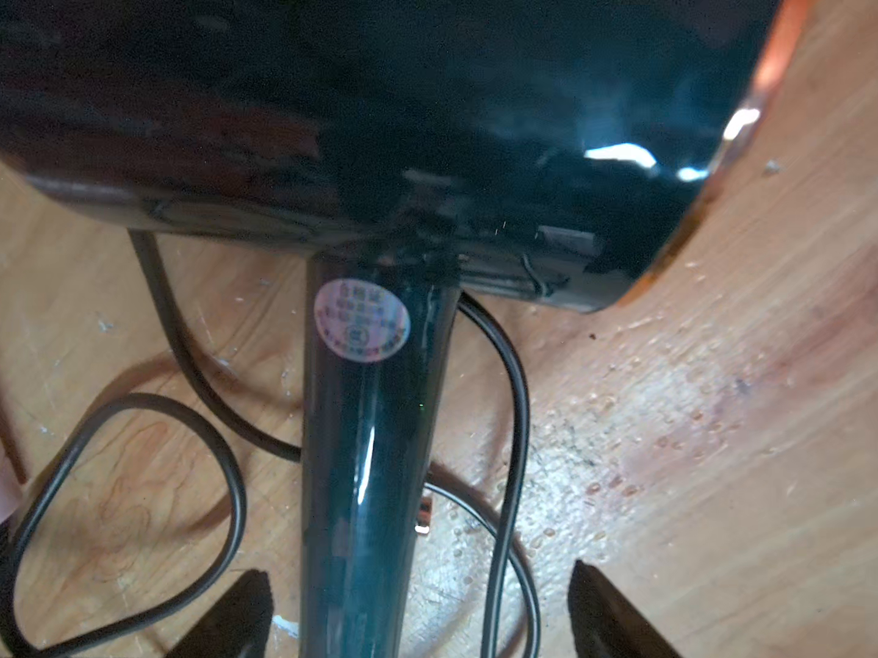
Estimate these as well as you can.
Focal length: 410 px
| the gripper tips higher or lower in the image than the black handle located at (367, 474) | lower |
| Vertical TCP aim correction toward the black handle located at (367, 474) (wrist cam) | up |
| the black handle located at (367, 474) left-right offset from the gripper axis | left: 1.3 centimetres |
